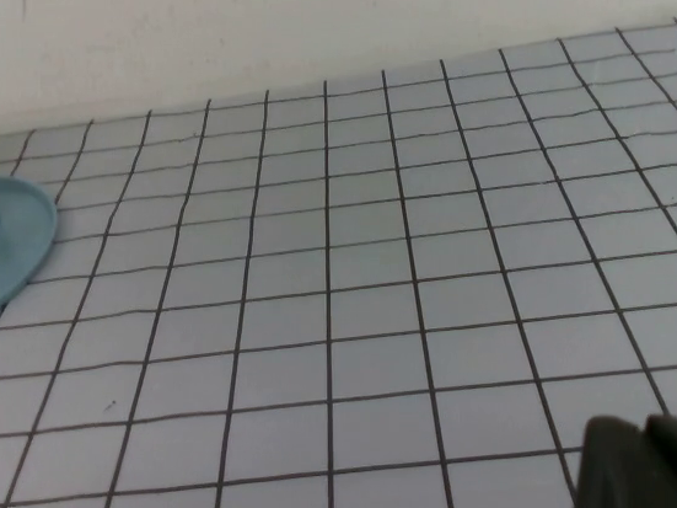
Q: If I'm looking through this camera, how far away is pixel (414,283)? No need to be exact.
A: 38 cm
Q: How far away does pixel (476,284) sit from the point where this was shot? No need to be exact.
A: 38 cm
Q: farther from camera: pixel (519,437) than pixel (548,223)? True or false?
A: false
Q: What margin of depth does pixel (428,192) have over pixel (333,351)? No need to be exact.
A: 9 cm
Q: How far is pixel (197,449) from where the picture was taken? No need to be exact.
A: 31 cm
Q: Checking: how far is pixel (197,449) from pixel (476,284)? No need to be exact.
A: 16 cm
